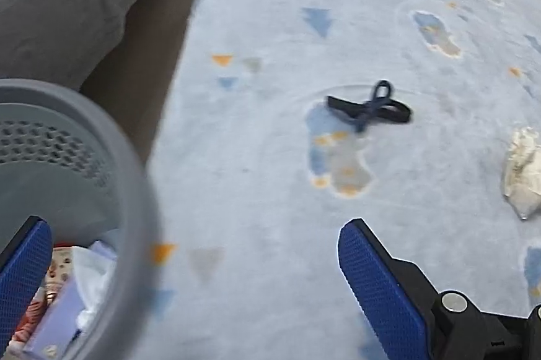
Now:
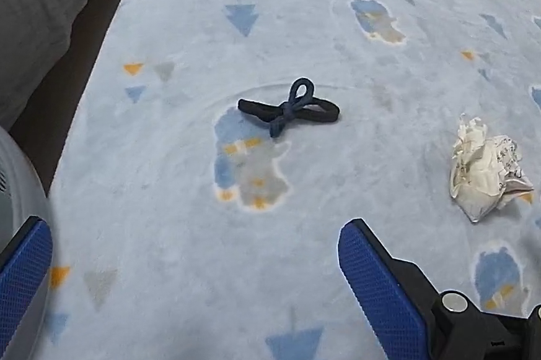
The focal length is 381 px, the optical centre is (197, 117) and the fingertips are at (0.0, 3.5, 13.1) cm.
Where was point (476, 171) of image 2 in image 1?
[527, 172]
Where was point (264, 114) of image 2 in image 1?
[350, 111]
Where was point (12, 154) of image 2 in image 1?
[110, 132]
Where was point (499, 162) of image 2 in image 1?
out of view
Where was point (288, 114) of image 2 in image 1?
[371, 112]
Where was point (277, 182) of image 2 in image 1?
[363, 172]
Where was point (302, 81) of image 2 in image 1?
[383, 83]
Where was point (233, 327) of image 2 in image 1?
[330, 303]
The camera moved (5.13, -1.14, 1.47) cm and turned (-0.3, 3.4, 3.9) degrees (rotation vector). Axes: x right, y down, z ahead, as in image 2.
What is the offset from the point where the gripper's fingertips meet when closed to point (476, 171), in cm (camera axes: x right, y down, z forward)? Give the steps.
In image 1: (527, 172)
Lens distortion: large, but it has little effect on this depth
With the camera's turn undone = (527, 172) rotated by (0.3, -3.4, -3.9) degrees = (492, 147)
Parallax in y = 147 - 171 = -24 px
Pixels from centre = 147 - 117 = 30 px
Depth = (focal length * move down - pixels from centre * move ahead) / parallax = (381 * (-1.14) - 30 * 1.47) / (-24) = (-434.34 - 44.1) / (-24) = -478.44 / (-24) = 19.9 cm
Right of the camera ~ 18.3 cm
Down from the camera ~ 3.5 cm
From the fingertips = (right, down, depth) - fingertips = (18.3, 3.5, 19.9) - (0.0, 3.5, 13.1) = (18.3, 0.0, 6.8) cm
Between the fingers? no
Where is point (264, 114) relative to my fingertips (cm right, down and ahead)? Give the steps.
In image 1: (350, 111)
Lens distortion: too large to triangulate
Estimated depth ~ 26.0 cm
Right of the camera = (x - centre x) * depth / focal length = (264 - 197) * 26.0 / 381 = 4.6 cm
Down from the camera = (y - centre y) * depth / focal length = (114 - 117) * 26.0 / 381 = -0.2 cm
From the fingertips = (right, down, depth) - fingertips = (4.6, -0.2, 26.0) - (0.0, 3.5, 13.1) = (4.6, -3.7, 12.9) cm
Between the fingers? no
